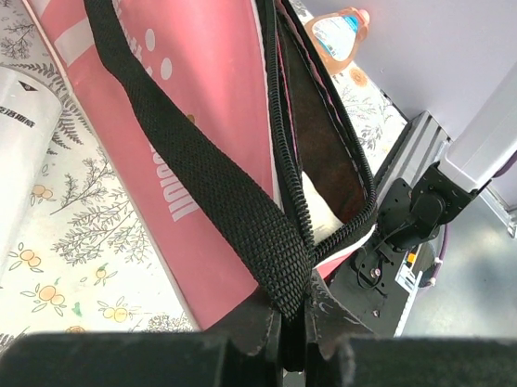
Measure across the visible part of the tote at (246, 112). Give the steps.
Real size: about 12.2 cm
Edges: (121, 179), (325, 71)
Size in the image = sqrt((325 - 121)^2 + (179 - 71)^2) = 231 px
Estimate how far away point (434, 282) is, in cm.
56.8
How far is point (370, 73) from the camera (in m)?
0.68
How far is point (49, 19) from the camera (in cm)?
25.5
